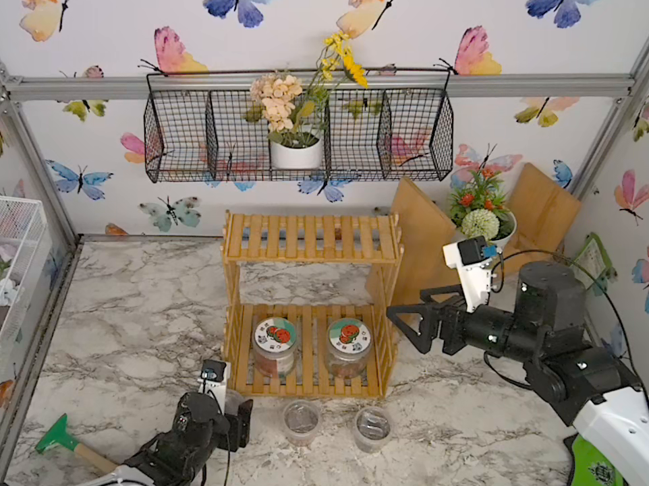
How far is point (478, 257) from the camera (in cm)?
63.1
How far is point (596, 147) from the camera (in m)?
1.061
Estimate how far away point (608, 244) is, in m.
1.086
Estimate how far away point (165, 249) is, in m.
1.221
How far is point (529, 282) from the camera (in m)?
0.565
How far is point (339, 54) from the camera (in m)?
0.834
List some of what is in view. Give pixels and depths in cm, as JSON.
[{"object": "dark seed jar", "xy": [372, 425], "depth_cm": 87.3}, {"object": "red seed jar", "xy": [302, 421], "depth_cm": 87.3}, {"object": "white pot peach flowers", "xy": [296, 134], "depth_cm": 91.3}, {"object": "yellow artificial flower", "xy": [339, 54], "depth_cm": 83.4}]
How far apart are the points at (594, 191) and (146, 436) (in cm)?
106.4
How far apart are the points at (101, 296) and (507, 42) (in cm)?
96.2
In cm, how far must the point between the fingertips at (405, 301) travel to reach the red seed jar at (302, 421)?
29.1
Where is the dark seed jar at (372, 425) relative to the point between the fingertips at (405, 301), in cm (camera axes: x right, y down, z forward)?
-2.4, 21.7, 13.9
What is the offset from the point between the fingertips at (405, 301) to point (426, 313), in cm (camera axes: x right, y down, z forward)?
0.5, 1.1, -9.5
